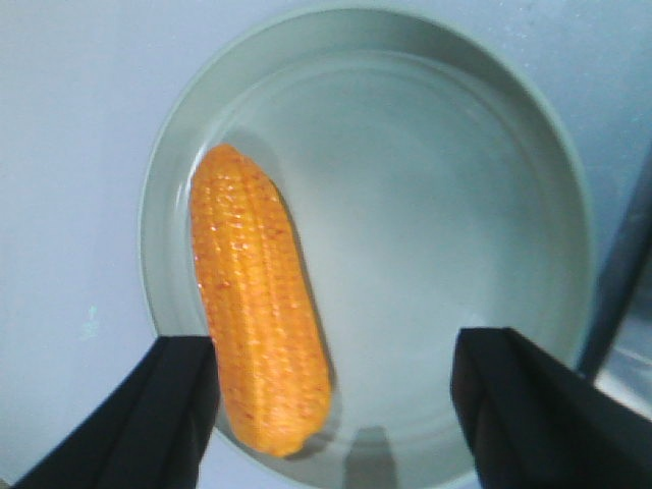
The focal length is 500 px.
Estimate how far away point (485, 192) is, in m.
0.188
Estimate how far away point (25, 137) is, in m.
0.318
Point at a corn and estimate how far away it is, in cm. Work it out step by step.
Pixel: (260, 306)
Opposite edges: (226, 145), (292, 455)
Size in pixels = sqrt((292 - 226)**2 + (455 - 145)**2) = 317 px
Real size ~ 13.1 cm
Depth = focal length * real size / size in pixels = 500 * 13.1 / 317 = 20.7 cm
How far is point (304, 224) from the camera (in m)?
0.227
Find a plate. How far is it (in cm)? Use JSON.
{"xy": [439, 204], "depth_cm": 19.8}
